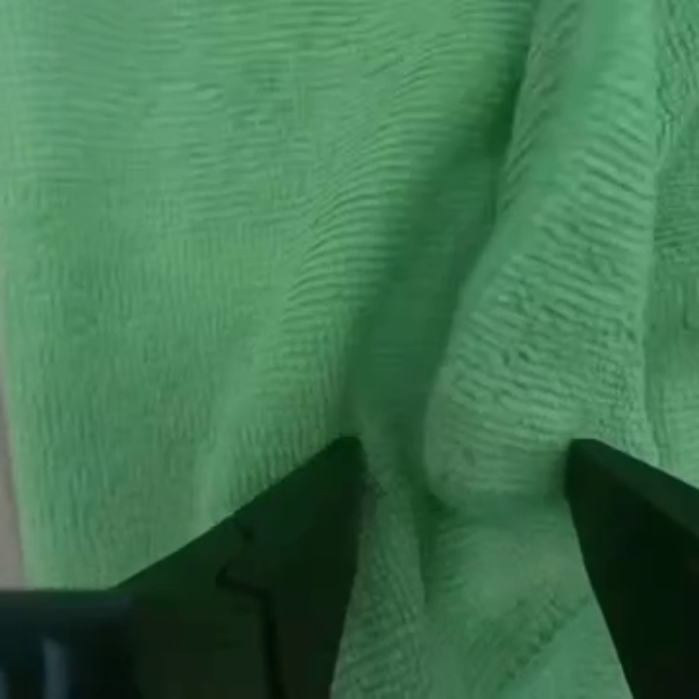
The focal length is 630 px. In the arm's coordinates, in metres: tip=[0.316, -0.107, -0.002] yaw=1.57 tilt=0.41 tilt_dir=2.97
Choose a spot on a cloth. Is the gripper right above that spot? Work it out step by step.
Cloth: at (486, 437)
Spot straight below the gripper: (467, 461)
Gap right in the image ≈ 0.001 m
Gap up in the image ≈ 0.005 m
Image right, in the arm's axes = (cos(yaw), sin(yaw)) = (cos(1.57), sin(1.57)) = (0.001, 1.000)
Image up, in the arm's axes = (-sin(yaw), cos(yaw)) = (-1.000, 0.001)
Move = gap right * image right + gap up * image up = 0.001 * (0.001, 1.000) + 0.005 * (-1.000, 0.001) = (-0.005, 0.001) m
Target = tip + move = (0.316, -0.107) + (-0.005, 0.001) = (0.311, -0.106) m
Length of the move = sqrt((-0.005)^2 + 0.001^2) = 0.005 m
Lined up (within 0.02 m)? 0.005 < 0.02, so yes
